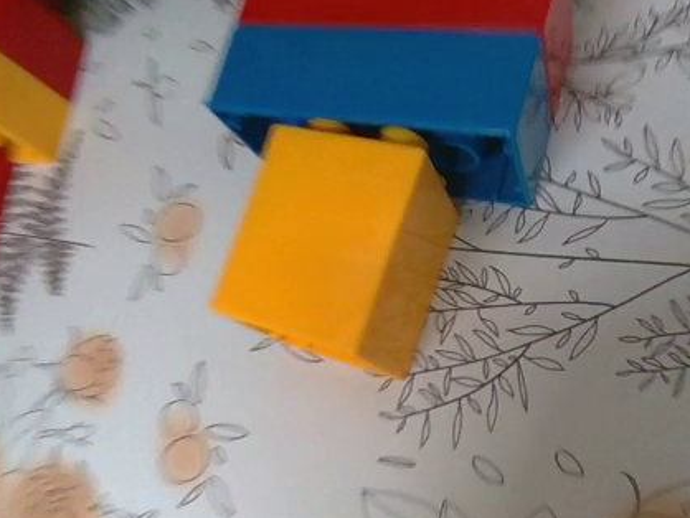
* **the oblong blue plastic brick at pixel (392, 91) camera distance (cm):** 11.6
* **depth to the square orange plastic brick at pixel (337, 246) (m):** 0.115
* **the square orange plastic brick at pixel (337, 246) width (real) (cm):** 4.2
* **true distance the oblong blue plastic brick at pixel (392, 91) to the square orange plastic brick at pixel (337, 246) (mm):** 30
